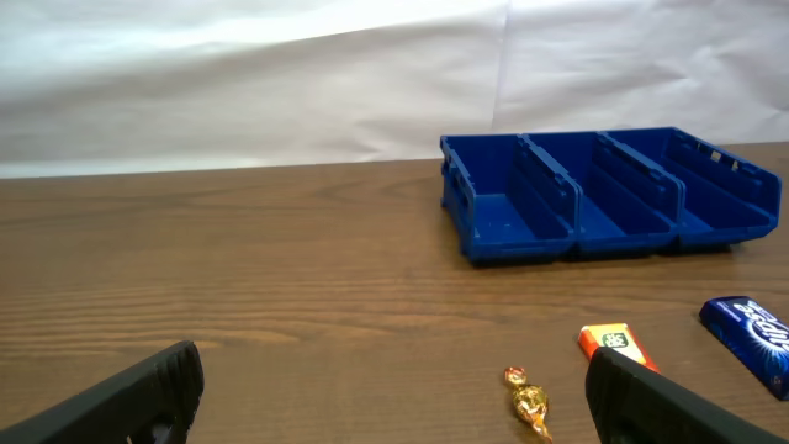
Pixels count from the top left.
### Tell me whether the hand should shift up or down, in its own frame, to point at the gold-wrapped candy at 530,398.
Down

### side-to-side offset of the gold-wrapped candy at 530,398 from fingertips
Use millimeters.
Right 86 mm

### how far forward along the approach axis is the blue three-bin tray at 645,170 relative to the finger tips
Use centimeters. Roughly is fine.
33 cm

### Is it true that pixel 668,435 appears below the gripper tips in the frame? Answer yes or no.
Yes

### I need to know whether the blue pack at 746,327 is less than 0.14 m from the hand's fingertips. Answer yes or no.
No

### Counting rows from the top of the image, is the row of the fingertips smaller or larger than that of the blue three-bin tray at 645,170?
Larger

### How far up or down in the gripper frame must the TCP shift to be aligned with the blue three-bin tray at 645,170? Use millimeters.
Down 59 mm

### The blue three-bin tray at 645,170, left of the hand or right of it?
Right

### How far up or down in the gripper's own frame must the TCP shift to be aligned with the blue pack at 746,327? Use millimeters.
Down 122 mm

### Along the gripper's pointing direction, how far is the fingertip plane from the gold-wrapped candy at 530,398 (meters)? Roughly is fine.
0.11 m

